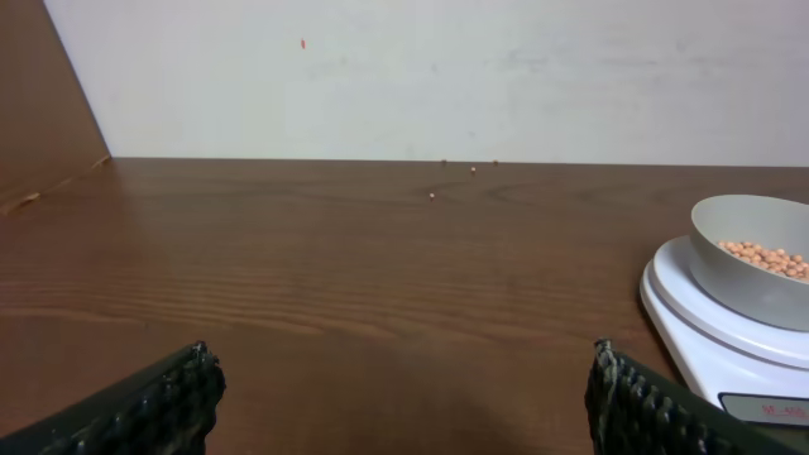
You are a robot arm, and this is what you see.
How far in front of the end effector tip, along its axis, is the bowl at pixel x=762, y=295 (centimetres)?
14.1
Does the scale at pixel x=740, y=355 appear on the left or right relative to the tool tip?
right
In this wrist-cam shot, is the bowl on the left or the right side of the fingers?
right
How far must you still advance to be level with the scale (centimetres)?
13.2
